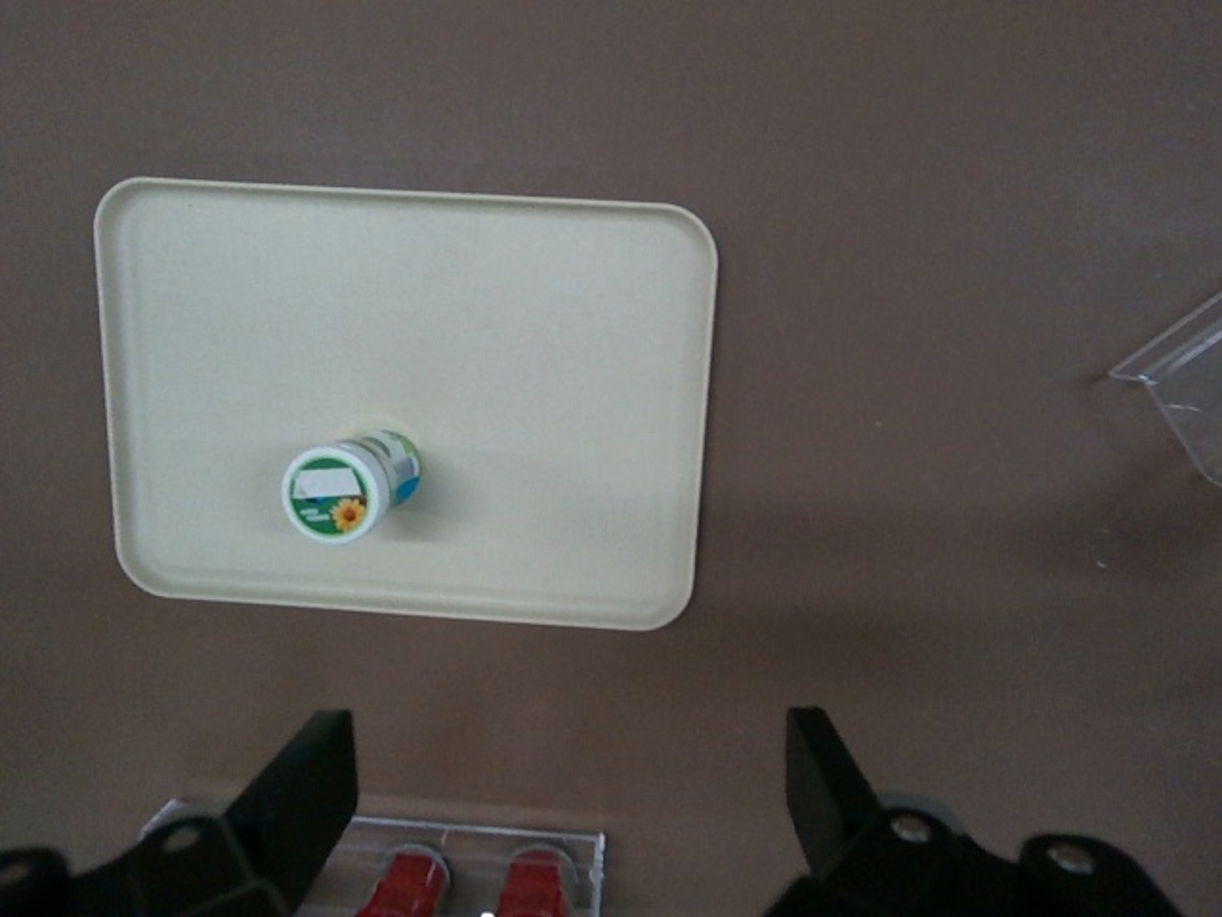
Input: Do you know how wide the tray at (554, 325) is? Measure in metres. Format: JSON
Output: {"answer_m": 0.27}
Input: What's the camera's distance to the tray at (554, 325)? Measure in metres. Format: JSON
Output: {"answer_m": 0.46}
